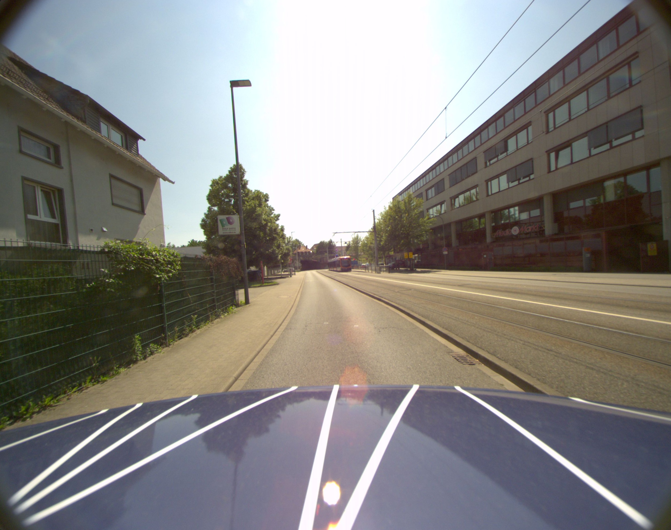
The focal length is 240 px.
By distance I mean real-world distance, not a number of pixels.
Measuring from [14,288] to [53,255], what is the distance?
25.4 feet

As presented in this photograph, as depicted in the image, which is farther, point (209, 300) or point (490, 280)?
point (490, 280)

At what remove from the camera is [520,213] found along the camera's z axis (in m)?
25.7

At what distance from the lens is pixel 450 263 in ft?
117

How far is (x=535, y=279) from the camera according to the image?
14820 mm

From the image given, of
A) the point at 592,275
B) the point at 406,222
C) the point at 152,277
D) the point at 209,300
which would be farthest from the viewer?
the point at 406,222

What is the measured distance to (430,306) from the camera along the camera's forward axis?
8.01m

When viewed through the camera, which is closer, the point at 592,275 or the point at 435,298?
the point at 435,298

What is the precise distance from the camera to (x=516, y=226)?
2654 centimetres

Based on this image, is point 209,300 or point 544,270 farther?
point 544,270

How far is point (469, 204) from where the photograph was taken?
32.2 meters

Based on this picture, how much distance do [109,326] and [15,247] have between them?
7721 millimetres

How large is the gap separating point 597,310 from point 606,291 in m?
5.14

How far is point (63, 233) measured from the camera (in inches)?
344

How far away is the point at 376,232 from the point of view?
45513 millimetres

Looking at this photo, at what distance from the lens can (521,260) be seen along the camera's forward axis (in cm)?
2378

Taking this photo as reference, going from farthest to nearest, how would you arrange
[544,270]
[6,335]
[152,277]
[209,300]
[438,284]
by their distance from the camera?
1. [544,270]
2. [438,284]
3. [209,300]
4. [152,277]
5. [6,335]

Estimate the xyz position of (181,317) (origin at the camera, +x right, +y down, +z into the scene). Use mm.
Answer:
(-3481, 1107, 5264)

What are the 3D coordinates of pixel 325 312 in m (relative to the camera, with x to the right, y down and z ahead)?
(-0.41, 1.60, 8.47)

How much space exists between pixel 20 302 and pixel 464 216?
38.4 m

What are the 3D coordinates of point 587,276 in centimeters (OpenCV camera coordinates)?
(1589, 55, 1495)

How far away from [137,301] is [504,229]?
34035mm

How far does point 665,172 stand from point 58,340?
1078 inches
